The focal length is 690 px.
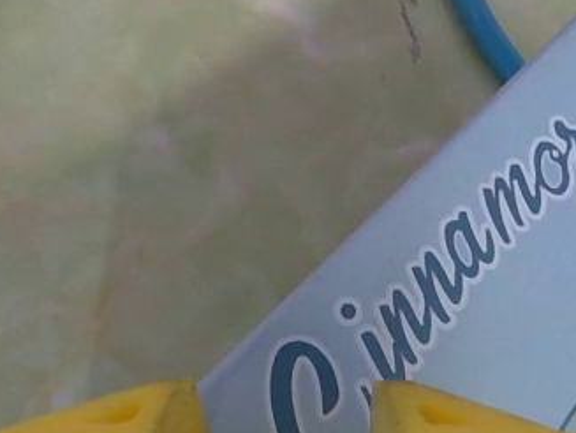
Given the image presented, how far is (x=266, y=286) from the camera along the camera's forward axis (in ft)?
0.587

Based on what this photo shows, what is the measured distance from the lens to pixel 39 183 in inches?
6.89

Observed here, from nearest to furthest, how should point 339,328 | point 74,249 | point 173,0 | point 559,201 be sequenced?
point 339,328 → point 559,201 → point 74,249 → point 173,0

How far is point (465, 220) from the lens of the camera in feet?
0.400

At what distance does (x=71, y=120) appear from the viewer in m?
0.181

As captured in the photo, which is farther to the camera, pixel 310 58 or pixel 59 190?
pixel 310 58

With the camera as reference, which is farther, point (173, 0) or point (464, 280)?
point (173, 0)

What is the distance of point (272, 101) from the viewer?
193 millimetres

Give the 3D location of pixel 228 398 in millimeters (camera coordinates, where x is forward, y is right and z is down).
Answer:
(104, -9, 27)

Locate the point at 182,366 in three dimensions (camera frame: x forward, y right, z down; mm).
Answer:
(170, -26, 36)

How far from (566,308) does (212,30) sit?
0.122m

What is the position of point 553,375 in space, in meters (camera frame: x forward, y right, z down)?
(0.119, 0.044, 0.026)

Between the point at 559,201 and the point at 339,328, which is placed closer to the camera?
the point at 339,328

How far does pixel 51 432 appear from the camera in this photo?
0.247 ft

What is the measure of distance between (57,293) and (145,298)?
2.1 cm

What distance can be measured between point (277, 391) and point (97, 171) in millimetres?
95

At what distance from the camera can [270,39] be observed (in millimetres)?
198

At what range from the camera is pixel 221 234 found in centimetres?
18.0

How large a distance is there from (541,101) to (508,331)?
46 millimetres

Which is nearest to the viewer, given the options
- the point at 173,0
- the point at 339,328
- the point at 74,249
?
the point at 339,328

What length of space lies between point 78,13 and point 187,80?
0.037 m

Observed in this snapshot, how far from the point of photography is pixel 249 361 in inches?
4.16

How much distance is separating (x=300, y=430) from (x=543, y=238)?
5.6 centimetres
